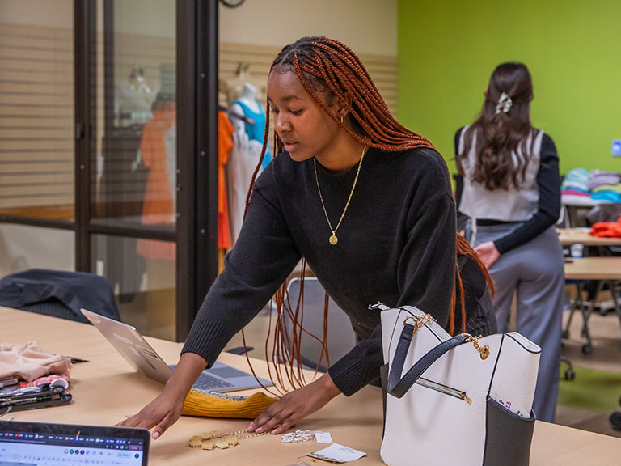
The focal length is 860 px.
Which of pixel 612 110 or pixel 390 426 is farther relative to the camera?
pixel 612 110

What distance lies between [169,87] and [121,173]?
0.70m

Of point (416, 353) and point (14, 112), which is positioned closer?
point (416, 353)

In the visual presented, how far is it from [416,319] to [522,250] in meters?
2.33

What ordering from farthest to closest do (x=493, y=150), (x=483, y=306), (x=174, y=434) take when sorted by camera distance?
(x=493, y=150), (x=483, y=306), (x=174, y=434)

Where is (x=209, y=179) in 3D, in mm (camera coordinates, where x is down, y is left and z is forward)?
(-255, 476, 4103)

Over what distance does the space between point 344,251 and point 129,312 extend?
3225 mm

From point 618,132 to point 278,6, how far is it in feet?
11.0

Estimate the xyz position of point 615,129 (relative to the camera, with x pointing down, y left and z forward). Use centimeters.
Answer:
(-97, -284, 794)

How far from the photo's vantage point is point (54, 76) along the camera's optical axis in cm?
525

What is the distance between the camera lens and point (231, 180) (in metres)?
5.42

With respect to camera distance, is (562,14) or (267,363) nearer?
(267,363)

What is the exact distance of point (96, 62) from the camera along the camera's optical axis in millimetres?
4931

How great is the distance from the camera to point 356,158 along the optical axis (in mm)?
1713

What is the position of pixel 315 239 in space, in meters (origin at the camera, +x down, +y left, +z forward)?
(0.01, -0.01, 1.75)

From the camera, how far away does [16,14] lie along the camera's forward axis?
221 inches

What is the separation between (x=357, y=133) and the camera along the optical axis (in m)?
1.69

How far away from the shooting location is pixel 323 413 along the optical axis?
1.75 metres

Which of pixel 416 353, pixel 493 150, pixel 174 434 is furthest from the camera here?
pixel 493 150

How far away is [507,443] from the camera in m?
1.24

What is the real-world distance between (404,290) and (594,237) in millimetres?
4485

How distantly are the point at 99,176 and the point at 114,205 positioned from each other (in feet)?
0.77

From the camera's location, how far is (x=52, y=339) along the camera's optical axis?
2.45 metres
